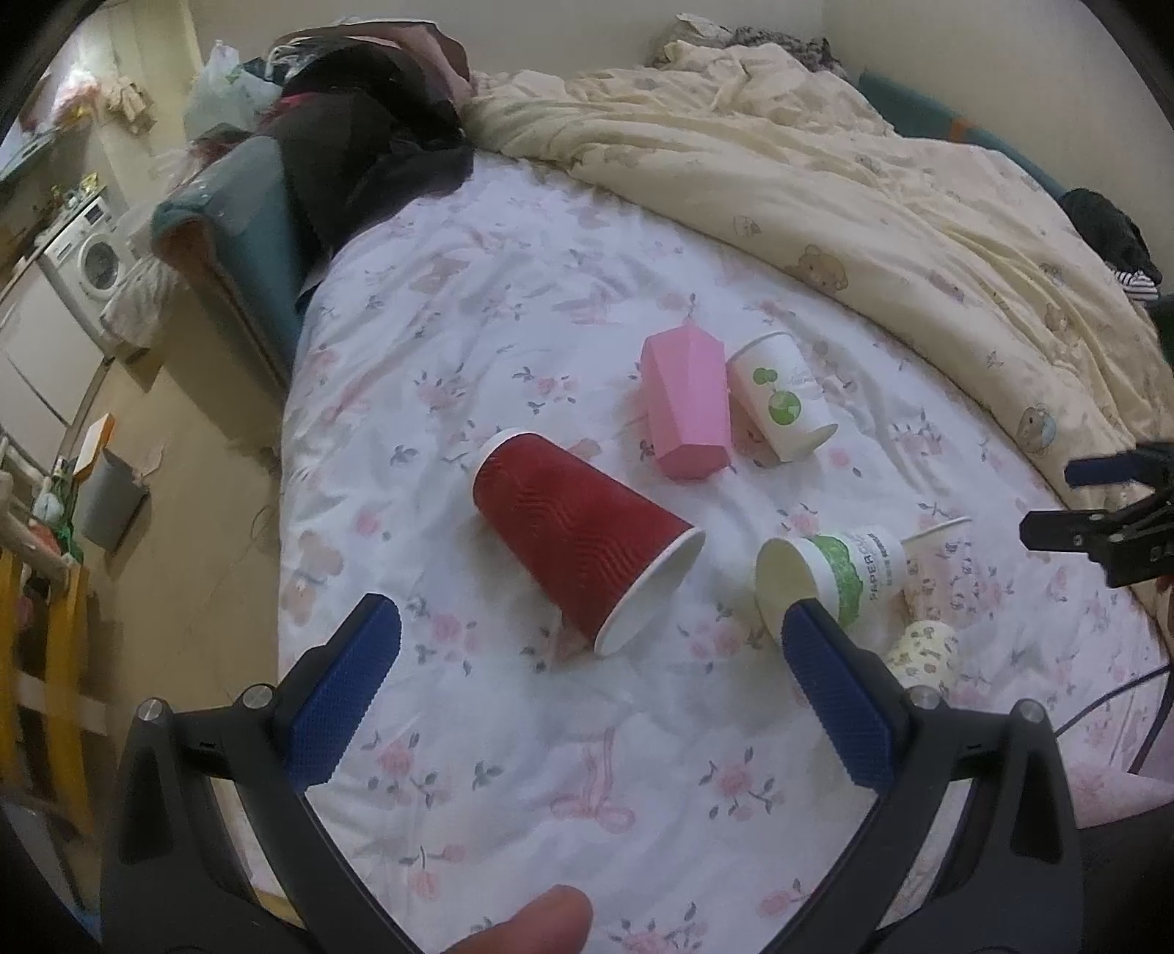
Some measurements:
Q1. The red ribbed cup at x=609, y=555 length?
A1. Roughly 137 mm

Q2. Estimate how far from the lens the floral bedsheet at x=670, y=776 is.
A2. Roughly 213 mm

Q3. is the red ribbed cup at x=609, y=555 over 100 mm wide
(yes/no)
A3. No

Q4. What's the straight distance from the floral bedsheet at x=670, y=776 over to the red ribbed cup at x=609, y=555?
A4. Roughly 141 mm

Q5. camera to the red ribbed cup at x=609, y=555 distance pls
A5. Roughly 207 mm

